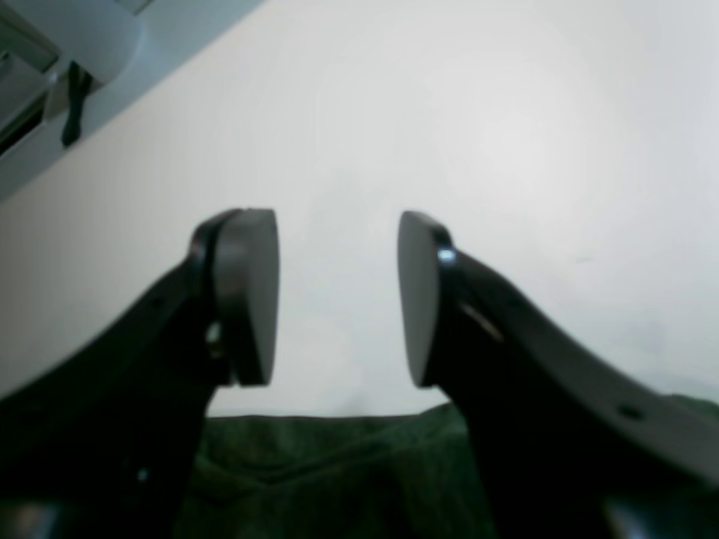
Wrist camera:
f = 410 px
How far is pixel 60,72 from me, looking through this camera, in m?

0.494 m

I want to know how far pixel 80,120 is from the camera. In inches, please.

16.9 in

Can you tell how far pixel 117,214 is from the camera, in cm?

33.4 cm

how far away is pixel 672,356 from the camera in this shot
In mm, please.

145 mm

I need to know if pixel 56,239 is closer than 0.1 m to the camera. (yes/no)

No

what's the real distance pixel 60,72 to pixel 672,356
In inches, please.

25.9 in

